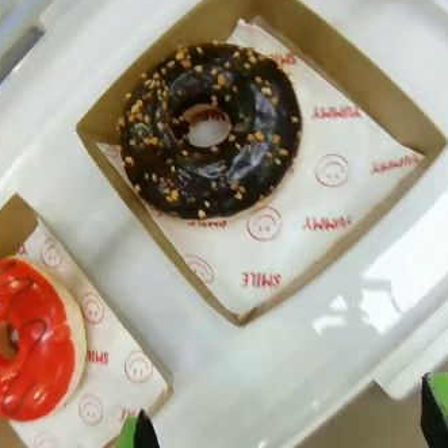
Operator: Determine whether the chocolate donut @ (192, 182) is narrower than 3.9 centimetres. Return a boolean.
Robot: False
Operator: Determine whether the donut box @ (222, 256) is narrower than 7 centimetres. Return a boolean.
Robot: False
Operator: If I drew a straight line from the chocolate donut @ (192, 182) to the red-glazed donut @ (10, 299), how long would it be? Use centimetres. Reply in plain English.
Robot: The chocolate donut @ (192, 182) and the red-glazed donut @ (10, 299) sit about 12.0 centimetres from each other.
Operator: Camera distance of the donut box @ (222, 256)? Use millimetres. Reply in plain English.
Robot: In this image, the depth of the donut box @ (222, 256) is roughly 255 millimetres.
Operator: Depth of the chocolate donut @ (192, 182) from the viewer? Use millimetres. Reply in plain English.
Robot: The chocolate donut @ (192, 182) lies at roughly 229 millimetres from the camera.
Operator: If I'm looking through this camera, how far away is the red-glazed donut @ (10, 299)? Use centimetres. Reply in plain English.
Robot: From the viewpoint of this photo, the red-glazed donut @ (10, 299) is 24.7 centimetres away.
